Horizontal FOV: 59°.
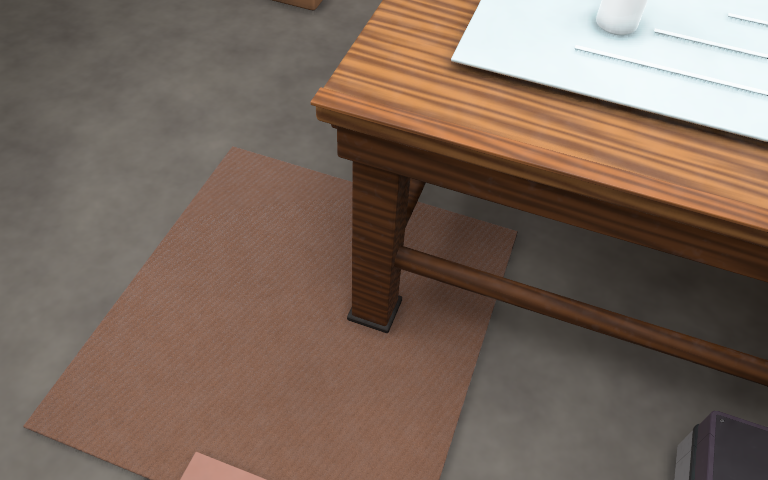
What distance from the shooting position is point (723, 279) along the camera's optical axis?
2134mm

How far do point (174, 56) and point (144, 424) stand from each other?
1587 millimetres

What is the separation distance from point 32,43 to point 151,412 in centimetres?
179.2

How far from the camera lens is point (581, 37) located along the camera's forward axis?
4.704 feet

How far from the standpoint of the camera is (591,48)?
1.410 metres

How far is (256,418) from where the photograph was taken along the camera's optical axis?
1.771 meters

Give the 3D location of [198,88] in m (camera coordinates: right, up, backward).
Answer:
(-0.721, 0.589, -2.612)

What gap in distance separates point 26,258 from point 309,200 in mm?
893

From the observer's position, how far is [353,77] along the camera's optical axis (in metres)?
1.363

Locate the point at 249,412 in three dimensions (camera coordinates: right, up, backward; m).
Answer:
(-0.356, -0.457, -1.780)

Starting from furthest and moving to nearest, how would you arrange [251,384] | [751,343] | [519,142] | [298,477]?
[751,343], [251,384], [298,477], [519,142]

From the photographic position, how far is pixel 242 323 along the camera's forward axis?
1949 mm

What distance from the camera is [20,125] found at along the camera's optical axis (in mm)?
2443

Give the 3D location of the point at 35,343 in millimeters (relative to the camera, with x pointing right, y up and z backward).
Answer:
(-983, -292, -1895)

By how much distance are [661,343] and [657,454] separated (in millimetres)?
357

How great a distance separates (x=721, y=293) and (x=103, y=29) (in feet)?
8.440

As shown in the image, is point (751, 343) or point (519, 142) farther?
point (751, 343)

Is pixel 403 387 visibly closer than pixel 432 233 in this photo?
Yes

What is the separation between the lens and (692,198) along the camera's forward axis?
118.3cm

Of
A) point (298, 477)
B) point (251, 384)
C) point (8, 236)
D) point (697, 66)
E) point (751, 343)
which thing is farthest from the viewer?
point (8, 236)

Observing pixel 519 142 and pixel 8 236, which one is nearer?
pixel 519 142

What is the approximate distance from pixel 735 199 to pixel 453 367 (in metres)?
0.923

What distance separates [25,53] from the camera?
8.870 feet
